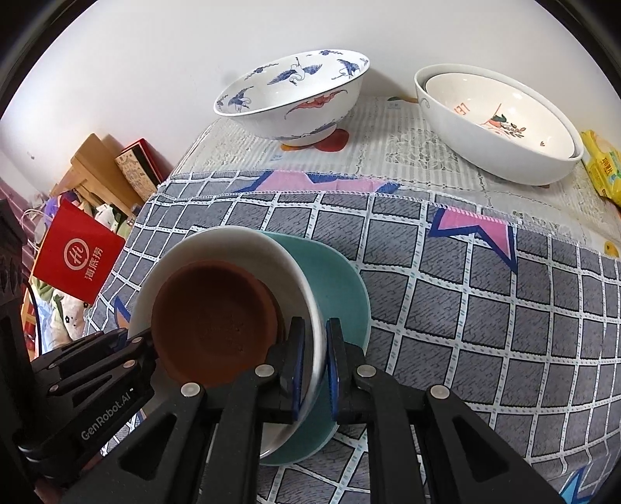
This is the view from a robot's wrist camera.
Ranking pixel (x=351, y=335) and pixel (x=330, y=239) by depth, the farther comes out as pixel (x=330, y=239).
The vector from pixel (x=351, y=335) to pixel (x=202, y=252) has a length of 96 millimeters.
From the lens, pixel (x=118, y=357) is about 81 millimeters away.
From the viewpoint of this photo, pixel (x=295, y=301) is 120 millimeters away.
